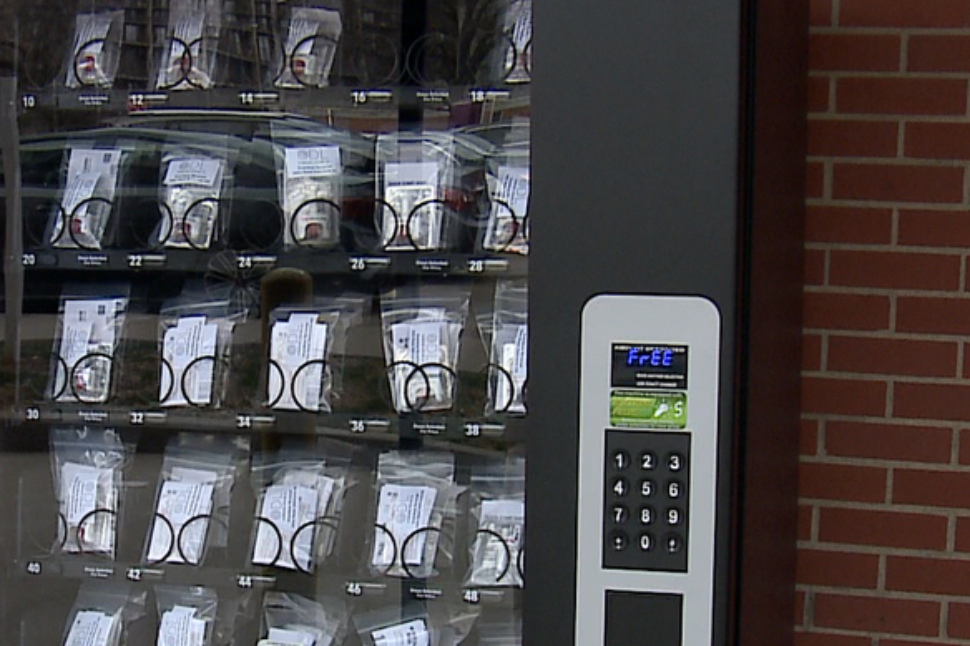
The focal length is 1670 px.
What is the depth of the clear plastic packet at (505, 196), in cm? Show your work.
Edges: (507, 128), (504, 253)
Real span: about 19.3 cm
Span in pixels = sqrt((507 - 504)^2 + (253 - 128)^2) = 125 px
Depth = focal length * real span / span in pixels = 1670 * 19.3 / 125 = 257.8 cm
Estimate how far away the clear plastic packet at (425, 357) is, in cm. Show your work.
Edges: (424, 284), (424, 413)
Real span: about 20.6 cm
Span in pixels = 413 - 284 = 129 px
Depth = focal length * real span / span in pixels = 1670 * 20.6 / 129 = 266.7 cm
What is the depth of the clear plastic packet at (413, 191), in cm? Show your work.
Edges: (418, 131), (418, 251)
Real span: about 18.8 cm
Span in pixels = 251 - 131 = 120 px
Depth = focal length * real span / span in pixels = 1670 * 18.8 / 120 = 261.6 cm
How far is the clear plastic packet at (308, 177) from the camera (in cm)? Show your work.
Edges: (306, 123), (317, 248)
Real span: about 20.2 cm
Span in pixels = sqrt((317 - 306)^2 + (248 - 123)^2) = 125 px
Depth = focal length * real span / span in pixels = 1670 * 20.2 / 125 = 269.9 cm
